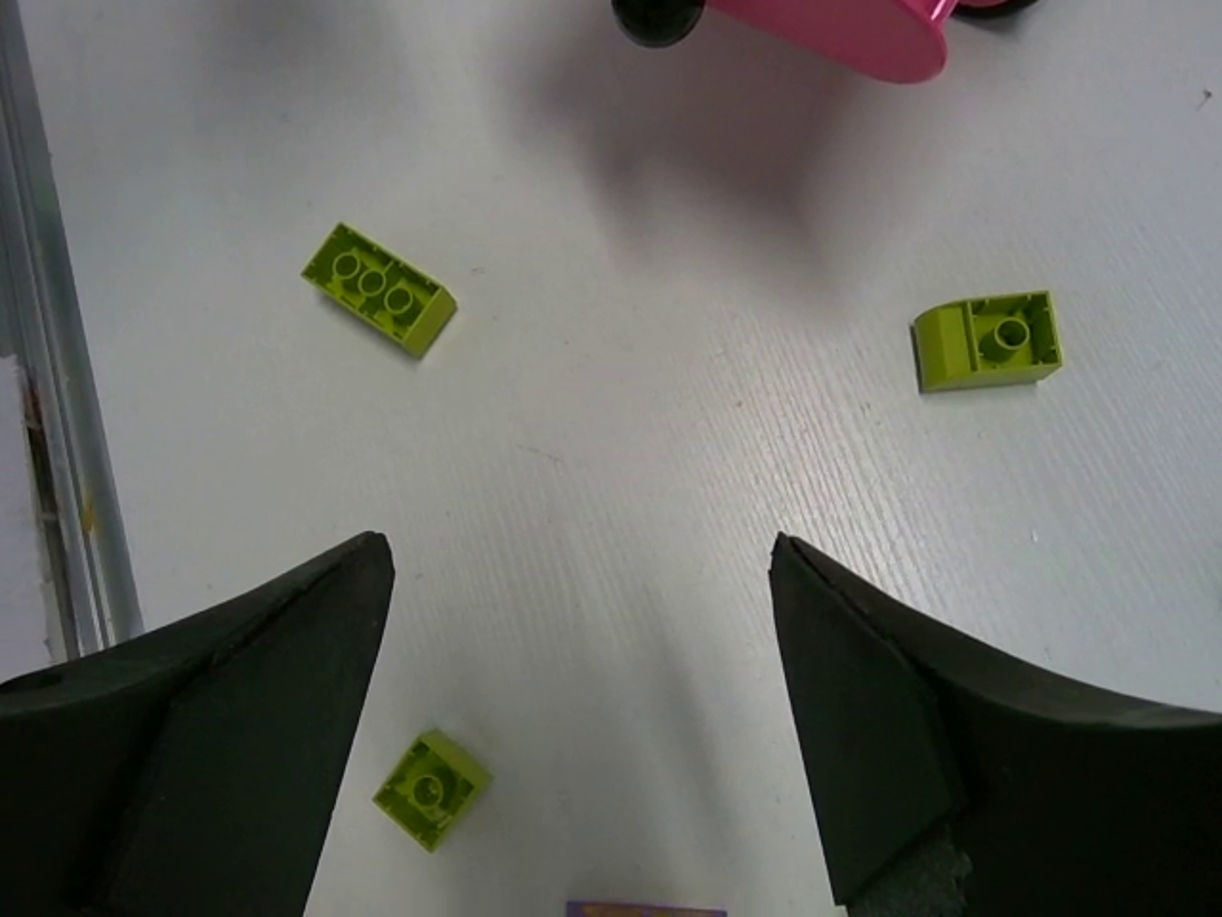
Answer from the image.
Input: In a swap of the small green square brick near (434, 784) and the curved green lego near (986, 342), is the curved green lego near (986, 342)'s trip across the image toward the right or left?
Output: Left.
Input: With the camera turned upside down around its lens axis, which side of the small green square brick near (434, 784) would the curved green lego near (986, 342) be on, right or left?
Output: Left.
